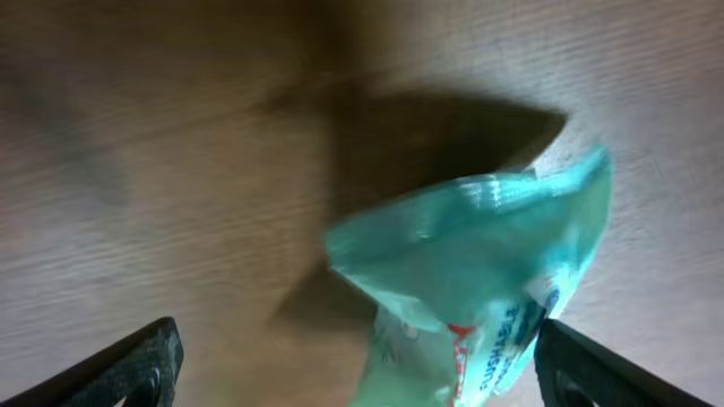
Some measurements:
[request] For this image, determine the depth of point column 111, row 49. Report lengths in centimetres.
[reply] 9.2 centimetres.
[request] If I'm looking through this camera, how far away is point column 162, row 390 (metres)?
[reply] 0.087 metres.
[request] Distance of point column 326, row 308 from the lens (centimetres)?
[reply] 15.2 centimetres.
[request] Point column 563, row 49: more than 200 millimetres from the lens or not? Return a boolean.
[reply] False
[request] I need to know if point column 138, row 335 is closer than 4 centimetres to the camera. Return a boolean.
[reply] False
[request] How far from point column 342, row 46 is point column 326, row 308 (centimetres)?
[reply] 10.2 centimetres.
